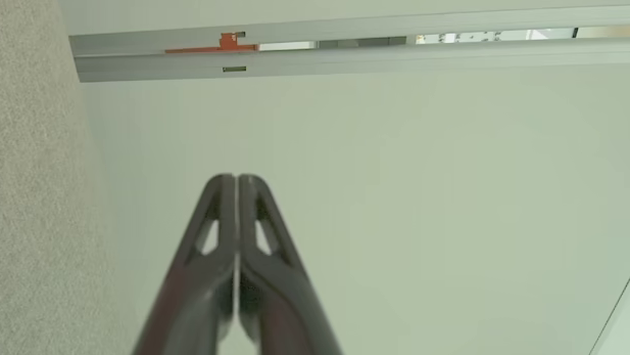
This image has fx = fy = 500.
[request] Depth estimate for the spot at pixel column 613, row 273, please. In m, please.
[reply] about 1.040 meters
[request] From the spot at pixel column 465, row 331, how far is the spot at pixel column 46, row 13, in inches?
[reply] about 39.8 inches
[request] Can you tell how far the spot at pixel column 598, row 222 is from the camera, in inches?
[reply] about 38.1 inches
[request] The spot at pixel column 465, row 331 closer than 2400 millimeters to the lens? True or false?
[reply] true
